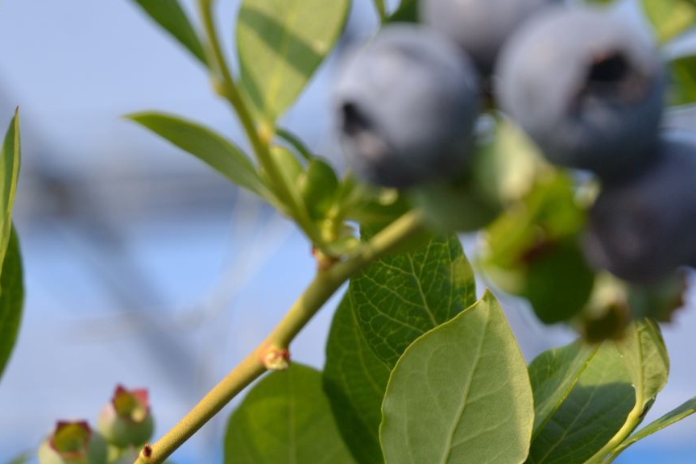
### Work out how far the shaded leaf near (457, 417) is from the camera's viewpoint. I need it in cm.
22.1 centimetres

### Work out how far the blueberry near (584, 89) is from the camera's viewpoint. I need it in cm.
17.3 centimetres

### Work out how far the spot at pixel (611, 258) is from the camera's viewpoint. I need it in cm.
17.5 centimetres

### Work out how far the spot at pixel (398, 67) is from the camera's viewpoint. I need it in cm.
17.9 centimetres

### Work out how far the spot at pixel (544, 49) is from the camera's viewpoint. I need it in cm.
17.5 centimetres

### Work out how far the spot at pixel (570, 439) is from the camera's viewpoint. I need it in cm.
24.0 centimetres

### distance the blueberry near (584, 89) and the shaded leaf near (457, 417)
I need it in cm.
5.8 centimetres

